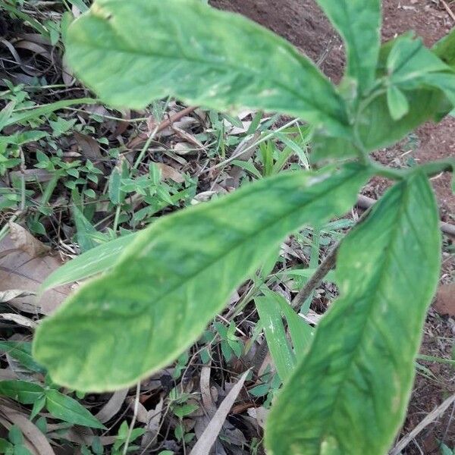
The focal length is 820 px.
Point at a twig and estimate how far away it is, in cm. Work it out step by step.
Location: (316, 277)
Edge pixels: (293, 308), (340, 243)
Size in the image = √((340 − 293)² + (308 − 243)²) = 80 px
True size ≈ 5.9 cm
Distance = focal length × true size ÷ size in the image = 820 × 5.9 ÷ 80 = 60.5 cm
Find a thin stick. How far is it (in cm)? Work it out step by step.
Location: (133, 418)
Edge pixels: (125, 454), (139, 381)
Size in the image = √((139 − 125)² + (454 − 381)²) = 74 px
True size ≈ 6.8 cm
Distance = focal length × true size ÷ size in the image = 820 × 6.8 ÷ 74 = 75.4 cm
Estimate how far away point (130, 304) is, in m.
0.458
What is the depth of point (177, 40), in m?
0.496
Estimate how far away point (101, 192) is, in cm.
95.4
